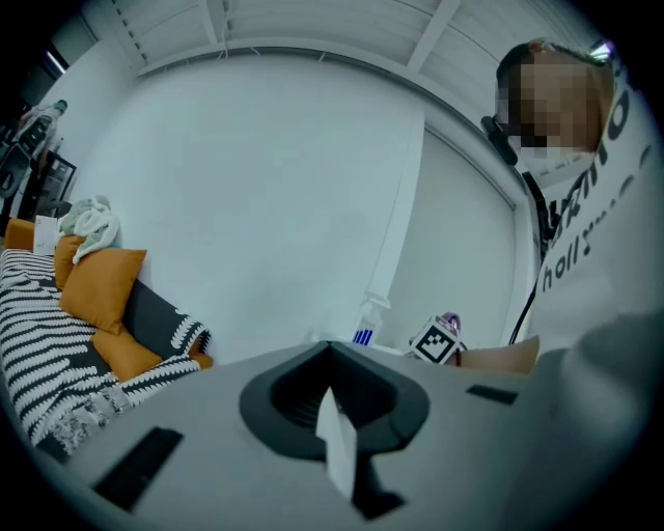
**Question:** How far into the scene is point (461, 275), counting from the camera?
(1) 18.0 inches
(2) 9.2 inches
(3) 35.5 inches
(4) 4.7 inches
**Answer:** 3

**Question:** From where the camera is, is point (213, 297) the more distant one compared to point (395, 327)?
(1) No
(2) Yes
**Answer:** 1

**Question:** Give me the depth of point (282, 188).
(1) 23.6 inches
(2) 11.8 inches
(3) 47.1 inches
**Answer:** 1

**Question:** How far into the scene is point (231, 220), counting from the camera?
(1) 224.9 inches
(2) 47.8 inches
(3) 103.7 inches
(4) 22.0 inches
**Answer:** 4

